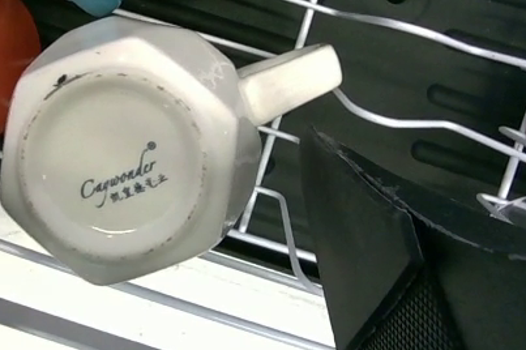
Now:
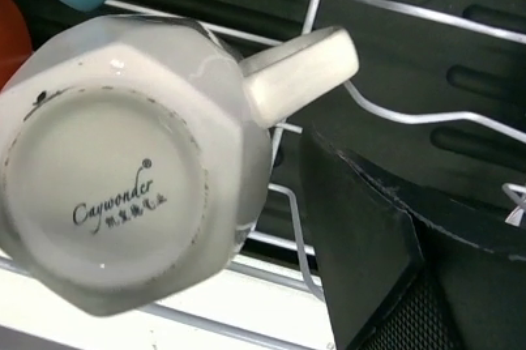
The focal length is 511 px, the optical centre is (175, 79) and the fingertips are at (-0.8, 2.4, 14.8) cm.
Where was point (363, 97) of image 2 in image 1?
[352, 102]
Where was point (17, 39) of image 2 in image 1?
[26, 43]
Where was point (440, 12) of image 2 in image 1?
[423, 28]
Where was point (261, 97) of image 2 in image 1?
[254, 97]
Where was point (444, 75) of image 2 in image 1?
[424, 92]
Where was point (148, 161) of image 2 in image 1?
[152, 143]
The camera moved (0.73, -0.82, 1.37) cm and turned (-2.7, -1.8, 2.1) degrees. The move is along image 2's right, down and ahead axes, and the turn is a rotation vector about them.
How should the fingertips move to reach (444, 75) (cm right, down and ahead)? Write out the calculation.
In image 1: (424, 92)
Lens distortion: small
Without the rotation = (424, 92) rotated by (2.7, 1.8, -2.1) degrees = (444, 58)
Disparity in y = 58 - 75 = -17 px
Pixels from centre = 58 - 79 = -21 px
Depth = (focal length · move down - pixels from centre · move ahead) / disparity = (511 · (-0.82) - (-21) · 1.37) / (-17) = (-419.02 - (-28.77)) / (-17) = -390.25 / (-17) = 23.0 cm
Right of the camera = (x - centre x) · depth / focal length = (444 - 175) · 23.0 / 511 = 12.1 cm
Down from the camera = (y - centre y) · depth / focal length = (75 - 79) · 23.0 / 511 = -0.2 cm
From the fingertips = (right, down, depth) - fingertips = (12.1, -0.2, 23.0) - (-0.8, 2.4, 14.8) = (12.9, -2.6, 8.2) cm
Between the fingers? no
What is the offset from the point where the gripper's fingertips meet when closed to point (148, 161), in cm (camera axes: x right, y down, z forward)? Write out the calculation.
In image 1: (152, 143)
Lens distortion: small
Without the rotation = (152, 143) rotated by (2.7, 1.8, -2.1) degrees = (170, 119)
Disparity in y = 119 - 161 = -42 px
Pixels from centre = 119 - 79 = 40 px
Depth = (focal length · move down - pixels from centre · move ahead) / disparity = (511 · (-0.82) - 40 · 1.37) / (-42) = (-419.02 - 54.8) / (-42) = -473.82 / (-42) = 11.3 cm
Right of the camera = (x - centre x) · depth / focal length = (148 - 175) · 11.3 / 511 = -0.6 cm
Down from the camera = (y - centre y) · depth / focal length = (161 - 79) · 11.3 / 511 = 1.8 cm
From the fingertips = (right, down, depth) - fingertips = (-0.6, 1.8, 11.3) - (-0.8, 2.4, 14.8) = (0.2, -0.6, -3.5) cm
Between the fingers? no
